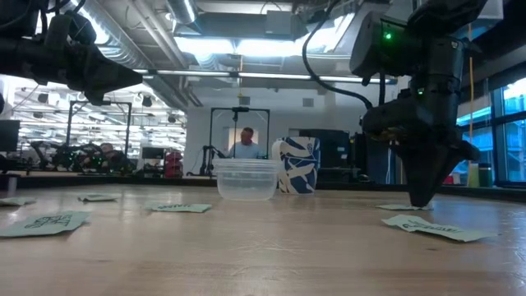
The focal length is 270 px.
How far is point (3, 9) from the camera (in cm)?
36.7
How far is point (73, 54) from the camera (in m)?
0.373
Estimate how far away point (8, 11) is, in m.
0.370
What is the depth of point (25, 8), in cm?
38.4
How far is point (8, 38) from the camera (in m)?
0.370
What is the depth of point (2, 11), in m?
0.367
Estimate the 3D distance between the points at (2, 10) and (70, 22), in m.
0.124
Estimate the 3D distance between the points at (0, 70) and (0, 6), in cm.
8.6
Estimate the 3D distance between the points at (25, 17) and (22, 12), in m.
0.007
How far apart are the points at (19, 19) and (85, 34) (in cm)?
7.9
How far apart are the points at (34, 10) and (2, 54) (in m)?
0.087
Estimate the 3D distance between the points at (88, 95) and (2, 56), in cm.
12.0
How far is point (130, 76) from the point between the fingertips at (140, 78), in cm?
1.8
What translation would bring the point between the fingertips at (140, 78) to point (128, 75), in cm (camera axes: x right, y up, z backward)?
-1.2, 0.1, 1.6
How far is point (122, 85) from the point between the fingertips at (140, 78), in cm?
3.1
